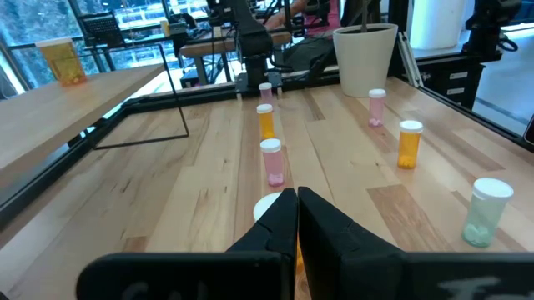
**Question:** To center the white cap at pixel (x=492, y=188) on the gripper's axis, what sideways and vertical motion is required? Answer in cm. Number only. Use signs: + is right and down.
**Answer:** [17.6, 4.9]

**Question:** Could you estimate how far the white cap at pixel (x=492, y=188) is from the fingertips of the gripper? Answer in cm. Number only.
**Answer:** 21.0

